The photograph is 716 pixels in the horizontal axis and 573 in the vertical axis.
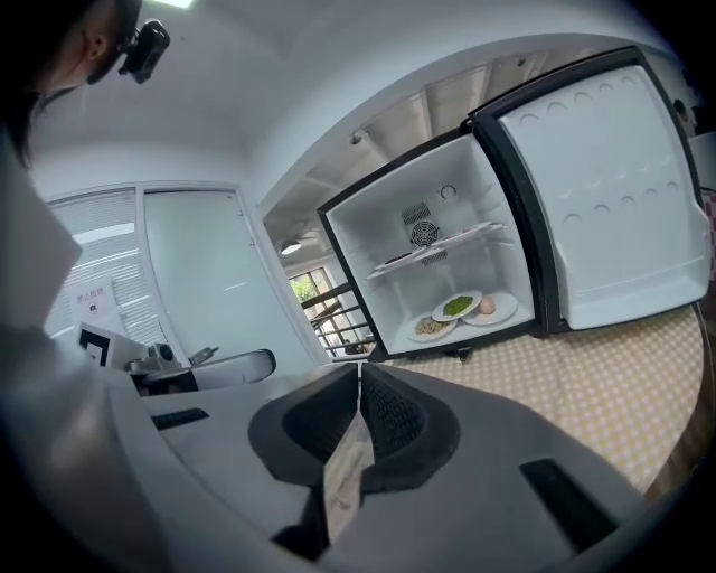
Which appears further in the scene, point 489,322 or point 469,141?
point 489,322

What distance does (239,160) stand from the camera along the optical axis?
1501mm

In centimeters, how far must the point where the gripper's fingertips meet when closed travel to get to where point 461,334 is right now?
37.8

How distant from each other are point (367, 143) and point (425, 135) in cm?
159.3

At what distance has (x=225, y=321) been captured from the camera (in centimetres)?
107.0

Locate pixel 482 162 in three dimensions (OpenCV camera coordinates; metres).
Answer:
(0.248, -0.239, 0.251)

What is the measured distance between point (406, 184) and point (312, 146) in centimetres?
129.4

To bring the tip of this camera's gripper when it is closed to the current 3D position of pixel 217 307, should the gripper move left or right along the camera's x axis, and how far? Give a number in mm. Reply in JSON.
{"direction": "left", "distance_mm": 1051}

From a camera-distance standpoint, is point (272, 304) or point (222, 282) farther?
point (272, 304)

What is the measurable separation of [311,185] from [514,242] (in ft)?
13.448

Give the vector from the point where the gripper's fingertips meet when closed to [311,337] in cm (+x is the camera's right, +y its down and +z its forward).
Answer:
(-45.9, 49.7, 150.8)

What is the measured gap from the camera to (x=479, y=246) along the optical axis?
455 millimetres

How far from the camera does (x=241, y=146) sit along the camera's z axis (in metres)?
1.536

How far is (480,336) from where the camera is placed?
338mm

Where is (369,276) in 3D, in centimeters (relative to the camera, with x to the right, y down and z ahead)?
(3.1, -1.5, 45.7)

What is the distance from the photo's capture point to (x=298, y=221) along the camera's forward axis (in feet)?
12.969

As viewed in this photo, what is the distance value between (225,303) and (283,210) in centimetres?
313.9

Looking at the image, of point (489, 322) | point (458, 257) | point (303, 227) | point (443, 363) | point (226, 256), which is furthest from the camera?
point (303, 227)

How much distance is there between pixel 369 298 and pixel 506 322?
1.120 ft

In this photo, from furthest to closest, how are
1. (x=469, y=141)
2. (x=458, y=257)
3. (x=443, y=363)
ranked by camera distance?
(x=458, y=257) → (x=443, y=363) → (x=469, y=141)

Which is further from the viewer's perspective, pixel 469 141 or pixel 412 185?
pixel 412 185

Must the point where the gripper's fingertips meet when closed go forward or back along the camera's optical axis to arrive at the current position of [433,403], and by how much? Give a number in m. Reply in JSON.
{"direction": "back", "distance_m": 0.049}

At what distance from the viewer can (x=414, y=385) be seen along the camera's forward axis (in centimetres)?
7.3

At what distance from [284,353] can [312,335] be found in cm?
33.2

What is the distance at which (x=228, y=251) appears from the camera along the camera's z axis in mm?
1249

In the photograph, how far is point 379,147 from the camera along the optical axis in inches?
132.07

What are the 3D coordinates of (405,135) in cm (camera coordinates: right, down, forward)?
(109.9, -340.6, 313.8)
